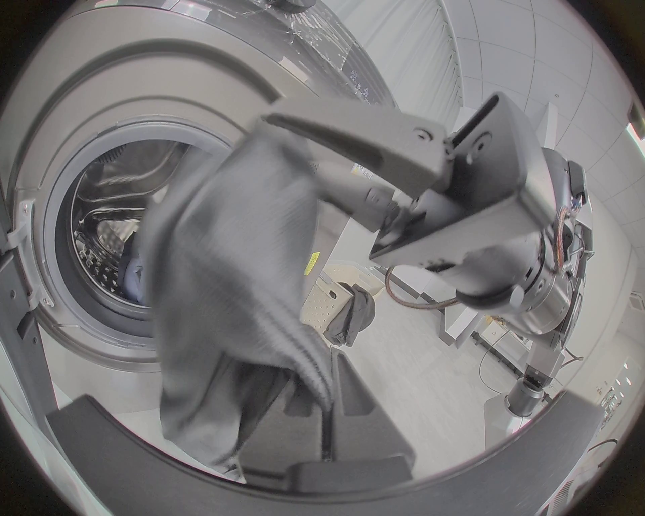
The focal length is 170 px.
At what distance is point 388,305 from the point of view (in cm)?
156.4

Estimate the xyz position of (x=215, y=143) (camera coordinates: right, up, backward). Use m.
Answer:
(-0.104, 0.110, -0.134)

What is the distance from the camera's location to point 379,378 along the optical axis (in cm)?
72.5

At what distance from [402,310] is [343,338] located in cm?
124.0

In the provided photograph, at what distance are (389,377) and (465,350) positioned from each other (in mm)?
1422

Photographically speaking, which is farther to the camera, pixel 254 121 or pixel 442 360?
pixel 442 360

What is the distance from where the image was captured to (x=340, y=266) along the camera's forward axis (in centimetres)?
93.0

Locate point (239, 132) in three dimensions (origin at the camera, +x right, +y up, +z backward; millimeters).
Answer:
(-87, 130, -147)

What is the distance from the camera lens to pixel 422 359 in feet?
3.290

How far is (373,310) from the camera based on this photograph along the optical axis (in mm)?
668

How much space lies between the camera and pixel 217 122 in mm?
127

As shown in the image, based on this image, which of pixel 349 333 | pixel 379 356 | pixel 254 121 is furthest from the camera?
pixel 379 356

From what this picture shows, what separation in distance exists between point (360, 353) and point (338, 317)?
385 millimetres

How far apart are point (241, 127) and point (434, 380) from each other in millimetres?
1410

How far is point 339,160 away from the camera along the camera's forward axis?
0.247 m

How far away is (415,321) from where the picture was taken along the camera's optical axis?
1526 mm

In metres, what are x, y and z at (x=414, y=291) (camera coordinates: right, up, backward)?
(1.259, -0.466, -2.188)

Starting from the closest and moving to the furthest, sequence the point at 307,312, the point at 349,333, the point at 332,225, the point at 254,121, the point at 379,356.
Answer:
the point at 254,121 < the point at 332,225 < the point at 349,333 < the point at 307,312 < the point at 379,356

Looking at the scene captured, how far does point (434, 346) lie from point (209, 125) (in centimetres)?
179.3

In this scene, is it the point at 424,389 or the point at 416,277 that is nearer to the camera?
the point at 424,389

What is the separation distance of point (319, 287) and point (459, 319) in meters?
1.485

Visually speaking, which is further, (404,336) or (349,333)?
(404,336)

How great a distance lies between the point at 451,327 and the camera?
1341 millimetres
